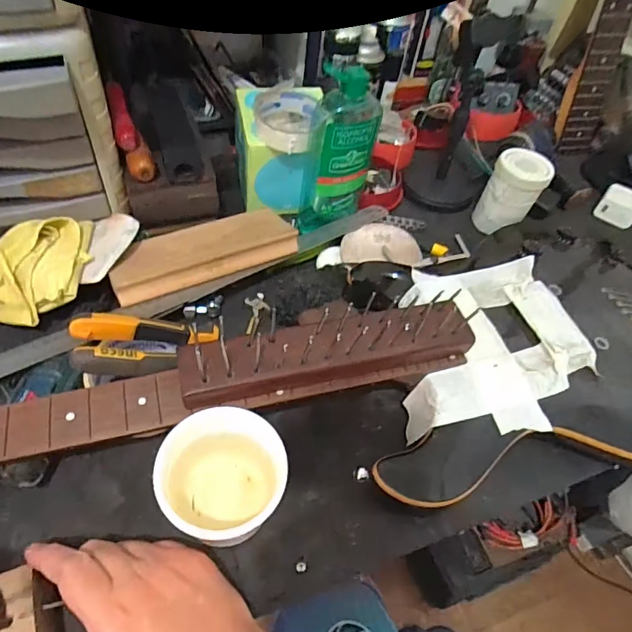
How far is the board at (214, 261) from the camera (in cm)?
50.1
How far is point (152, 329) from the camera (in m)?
0.40
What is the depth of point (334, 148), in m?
0.50
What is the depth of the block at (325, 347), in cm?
39.0
